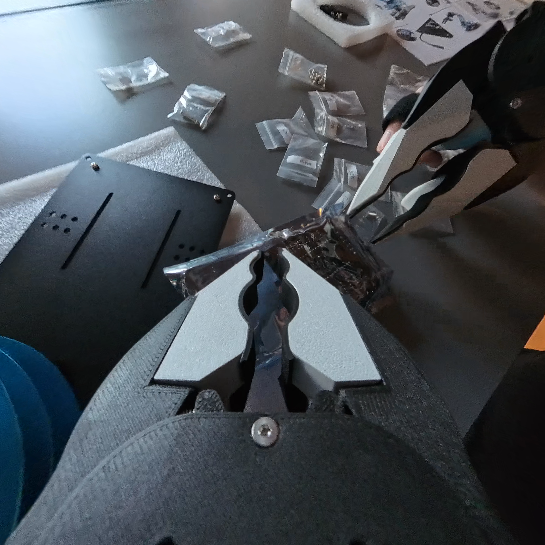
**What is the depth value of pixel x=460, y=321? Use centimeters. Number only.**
19.1

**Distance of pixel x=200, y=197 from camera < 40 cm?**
yes

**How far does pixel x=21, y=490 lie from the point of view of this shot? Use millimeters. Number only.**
65

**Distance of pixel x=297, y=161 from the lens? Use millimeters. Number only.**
228

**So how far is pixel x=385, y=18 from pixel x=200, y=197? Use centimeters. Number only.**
43.2

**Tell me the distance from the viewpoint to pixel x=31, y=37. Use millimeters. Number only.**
249

